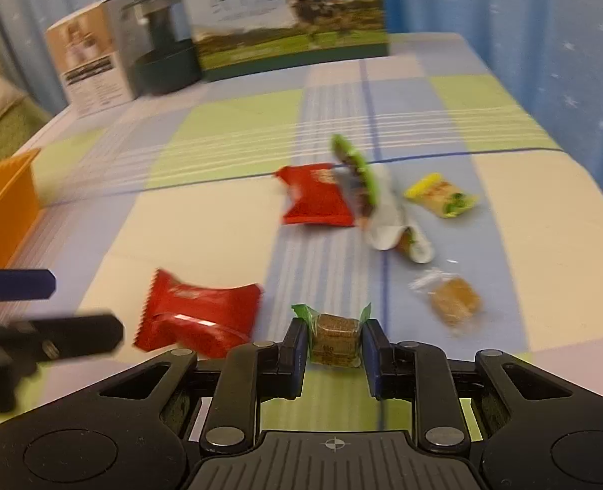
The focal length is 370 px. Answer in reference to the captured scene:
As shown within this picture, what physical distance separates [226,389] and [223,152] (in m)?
0.30

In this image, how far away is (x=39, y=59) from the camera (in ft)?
3.44

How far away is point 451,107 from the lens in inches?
12.94

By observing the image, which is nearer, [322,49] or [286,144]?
[286,144]

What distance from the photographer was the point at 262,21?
0.45 m

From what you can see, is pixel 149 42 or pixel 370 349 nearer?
pixel 370 349

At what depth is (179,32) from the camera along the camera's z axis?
496 mm

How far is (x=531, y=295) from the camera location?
17.7cm

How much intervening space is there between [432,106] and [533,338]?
25.6 cm

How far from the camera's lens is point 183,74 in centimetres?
50.6

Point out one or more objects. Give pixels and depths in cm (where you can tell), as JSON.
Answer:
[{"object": "small white box", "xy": [90, 57], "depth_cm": 48.7}, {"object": "dark jar", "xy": [163, 52], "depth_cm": 50.1}, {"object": "yellow packet", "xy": [441, 195], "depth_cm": 23.2}, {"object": "clear-wrapped brown candy", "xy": [451, 303]}, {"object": "green-edged wrapper", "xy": [366, 187], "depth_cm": 22.9}, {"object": "green-wrapped brown candy", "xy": [334, 336], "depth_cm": 13.6}]

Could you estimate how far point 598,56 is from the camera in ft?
1.45

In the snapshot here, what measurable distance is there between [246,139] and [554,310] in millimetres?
299

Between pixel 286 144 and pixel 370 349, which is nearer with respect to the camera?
pixel 370 349

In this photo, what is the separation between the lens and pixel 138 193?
329 mm

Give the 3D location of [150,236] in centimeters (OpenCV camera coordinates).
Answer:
(-12.0, -0.6, 28.2)

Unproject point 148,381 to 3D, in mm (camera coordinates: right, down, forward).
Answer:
(-37, 33, 81)

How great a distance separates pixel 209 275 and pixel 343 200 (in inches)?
3.97
